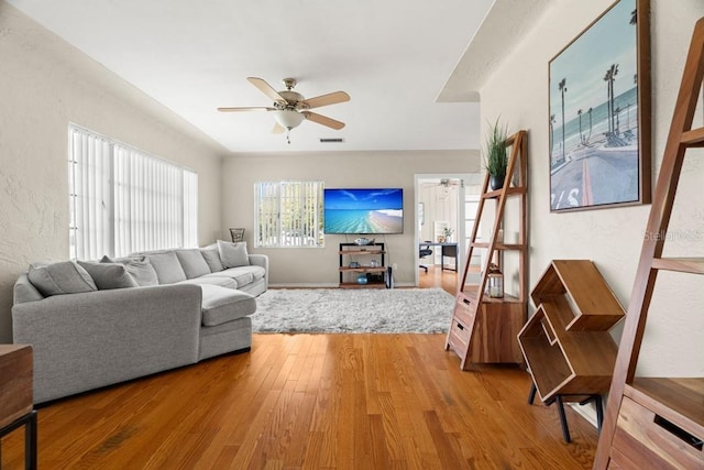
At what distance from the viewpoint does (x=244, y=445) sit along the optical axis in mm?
1614

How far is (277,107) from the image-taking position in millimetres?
3145

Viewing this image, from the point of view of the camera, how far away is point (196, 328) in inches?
101

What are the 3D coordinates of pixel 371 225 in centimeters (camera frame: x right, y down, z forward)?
(36, -18, 623)

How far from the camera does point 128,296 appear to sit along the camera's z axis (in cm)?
229

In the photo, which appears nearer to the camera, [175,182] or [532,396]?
[532,396]

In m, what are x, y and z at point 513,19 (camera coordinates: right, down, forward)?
(1.08, -1.44, 2.24)

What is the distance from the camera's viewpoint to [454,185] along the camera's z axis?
8.93 m

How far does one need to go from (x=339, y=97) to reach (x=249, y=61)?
2.65ft

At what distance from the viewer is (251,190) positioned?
642cm

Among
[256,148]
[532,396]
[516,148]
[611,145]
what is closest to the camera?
[611,145]

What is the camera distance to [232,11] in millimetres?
2195

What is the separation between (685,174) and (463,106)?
117 inches

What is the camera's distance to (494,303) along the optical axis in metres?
2.45

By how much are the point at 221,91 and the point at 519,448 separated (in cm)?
375

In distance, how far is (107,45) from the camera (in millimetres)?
2578

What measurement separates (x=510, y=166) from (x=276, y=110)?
2108mm

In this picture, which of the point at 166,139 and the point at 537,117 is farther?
the point at 166,139

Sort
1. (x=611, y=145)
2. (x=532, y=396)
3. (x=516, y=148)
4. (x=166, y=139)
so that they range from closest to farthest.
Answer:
(x=611, y=145) → (x=532, y=396) → (x=516, y=148) → (x=166, y=139)

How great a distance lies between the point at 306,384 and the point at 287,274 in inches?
167

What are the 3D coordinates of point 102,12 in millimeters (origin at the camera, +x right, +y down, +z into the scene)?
(-1634, -1457, 2199)

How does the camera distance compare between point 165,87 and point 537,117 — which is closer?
point 537,117

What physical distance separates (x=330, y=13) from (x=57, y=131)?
2559 millimetres
